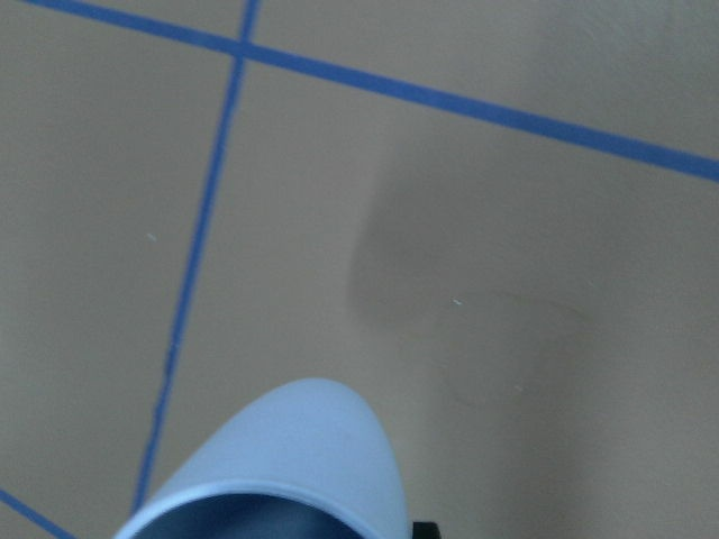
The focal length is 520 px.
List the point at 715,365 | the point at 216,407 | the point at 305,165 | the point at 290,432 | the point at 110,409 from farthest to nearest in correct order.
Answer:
the point at 110,409
the point at 216,407
the point at 305,165
the point at 715,365
the point at 290,432

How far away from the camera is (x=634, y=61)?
266 millimetres

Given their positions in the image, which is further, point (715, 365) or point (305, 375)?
point (305, 375)

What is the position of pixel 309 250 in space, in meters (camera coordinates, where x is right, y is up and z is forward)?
(-0.032, 0.011, 0.324)

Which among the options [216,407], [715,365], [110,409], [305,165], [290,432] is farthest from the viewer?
[110,409]

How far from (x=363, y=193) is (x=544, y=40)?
0.421ft

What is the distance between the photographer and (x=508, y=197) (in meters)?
0.288

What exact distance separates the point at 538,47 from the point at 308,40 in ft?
0.438

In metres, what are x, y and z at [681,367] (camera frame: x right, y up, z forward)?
(0.168, -0.052, 0.270)

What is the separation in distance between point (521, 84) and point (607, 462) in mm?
212

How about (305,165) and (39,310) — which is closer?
(305,165)

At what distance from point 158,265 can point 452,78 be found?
227mm

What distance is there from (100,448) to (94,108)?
248 millimetres

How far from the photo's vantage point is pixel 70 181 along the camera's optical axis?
1.228ft

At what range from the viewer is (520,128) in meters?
0.284

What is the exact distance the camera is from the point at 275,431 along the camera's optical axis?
0.136 m

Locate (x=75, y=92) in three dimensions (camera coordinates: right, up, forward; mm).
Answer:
(-201, 124, 367)

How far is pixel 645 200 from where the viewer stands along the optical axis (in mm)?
269

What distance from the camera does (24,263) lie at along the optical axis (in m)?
0.393

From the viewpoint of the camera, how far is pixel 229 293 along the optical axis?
343 mm

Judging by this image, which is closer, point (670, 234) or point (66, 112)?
point (670, 234)

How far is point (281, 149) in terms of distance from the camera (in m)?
0.325

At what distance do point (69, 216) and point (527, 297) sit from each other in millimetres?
322
